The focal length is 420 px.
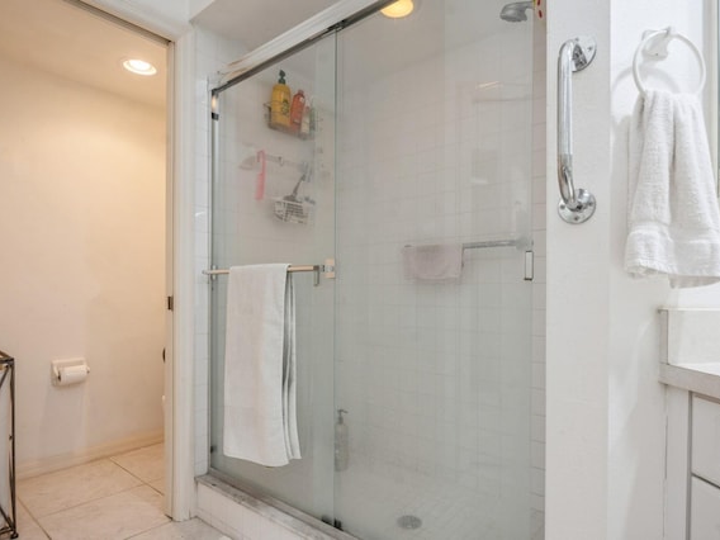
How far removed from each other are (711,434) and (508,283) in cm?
65

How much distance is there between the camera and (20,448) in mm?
2224

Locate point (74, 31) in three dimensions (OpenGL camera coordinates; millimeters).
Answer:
(-1288, 1078, -1946)

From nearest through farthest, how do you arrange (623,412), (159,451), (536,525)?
(623,412) < (536,525) < (159,451)

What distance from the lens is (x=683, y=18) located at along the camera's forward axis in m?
0.85

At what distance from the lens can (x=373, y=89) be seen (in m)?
1.64

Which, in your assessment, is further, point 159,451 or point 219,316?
point 159,451

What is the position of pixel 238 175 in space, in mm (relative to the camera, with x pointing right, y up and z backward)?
(-531, 416, -1874)

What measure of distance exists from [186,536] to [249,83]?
187 centimetres

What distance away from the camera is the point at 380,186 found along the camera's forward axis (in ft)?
5.14

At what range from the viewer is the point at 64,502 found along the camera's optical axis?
1963 mm

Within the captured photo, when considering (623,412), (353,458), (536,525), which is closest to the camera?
(623,412)

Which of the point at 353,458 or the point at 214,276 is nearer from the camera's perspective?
the point at 353,458

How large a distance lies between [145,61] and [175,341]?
4.88 ft

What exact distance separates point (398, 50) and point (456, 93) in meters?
0.30

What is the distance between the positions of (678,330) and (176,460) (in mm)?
1835

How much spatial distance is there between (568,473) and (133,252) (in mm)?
2662

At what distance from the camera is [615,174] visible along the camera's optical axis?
71cm

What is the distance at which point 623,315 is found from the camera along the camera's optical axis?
0.72 m

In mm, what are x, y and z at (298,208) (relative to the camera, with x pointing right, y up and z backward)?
(-239, 241, -1657)

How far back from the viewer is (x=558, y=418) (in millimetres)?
749

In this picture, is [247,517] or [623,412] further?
[247,517]

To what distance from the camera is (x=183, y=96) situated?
5.91 feet
